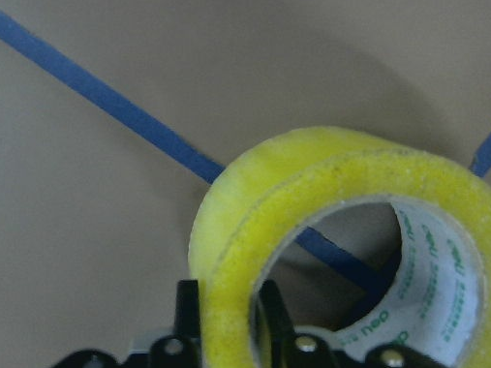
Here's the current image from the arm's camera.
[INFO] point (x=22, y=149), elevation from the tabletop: 0 centimetres
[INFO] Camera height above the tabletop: 19 centimetres
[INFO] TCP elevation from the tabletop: 4 centimetres
